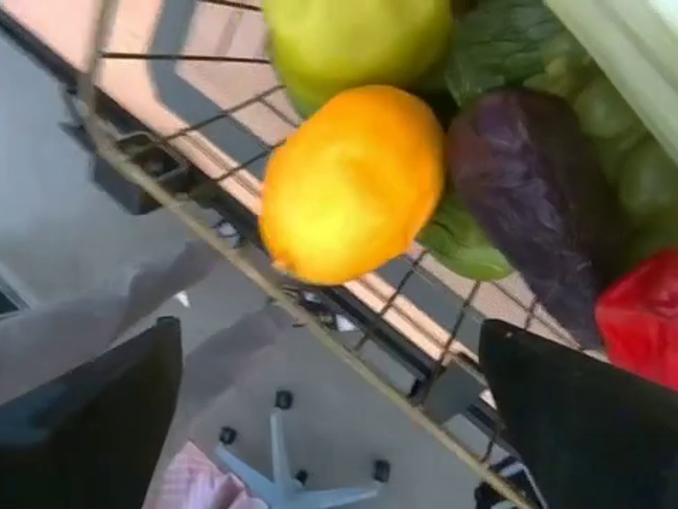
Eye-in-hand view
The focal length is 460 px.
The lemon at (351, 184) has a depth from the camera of 5.5 in.
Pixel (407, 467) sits 56.8 in from the camera.
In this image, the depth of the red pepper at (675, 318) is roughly 4.7 in.
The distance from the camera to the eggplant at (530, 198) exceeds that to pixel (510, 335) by 1.5 in.
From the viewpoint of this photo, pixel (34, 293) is 75.4 in away.
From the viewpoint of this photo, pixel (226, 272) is 54.5 in away.
